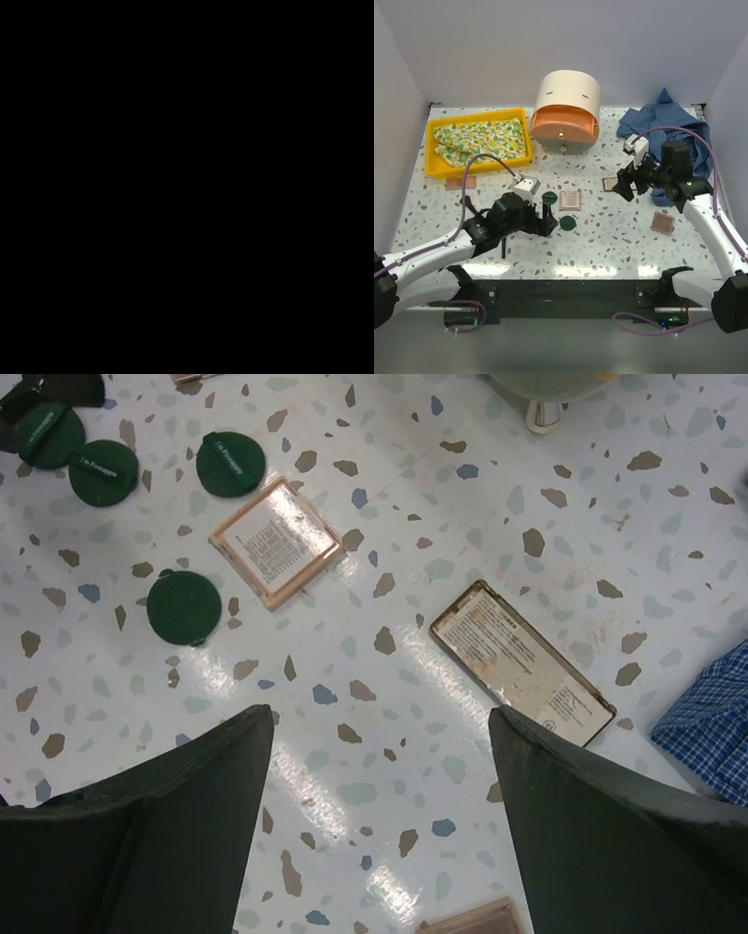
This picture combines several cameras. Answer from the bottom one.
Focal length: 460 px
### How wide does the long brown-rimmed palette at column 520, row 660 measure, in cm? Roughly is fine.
Approximately 5 cm.

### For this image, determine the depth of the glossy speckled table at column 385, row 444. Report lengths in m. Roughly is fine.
I'd estimate 0.34 m.

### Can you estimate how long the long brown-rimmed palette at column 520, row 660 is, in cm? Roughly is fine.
Roughly 13 cm.

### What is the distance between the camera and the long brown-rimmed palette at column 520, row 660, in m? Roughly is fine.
0.31 m, roughly.

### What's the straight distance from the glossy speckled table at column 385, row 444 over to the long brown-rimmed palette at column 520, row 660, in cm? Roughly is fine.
About 19 cm.

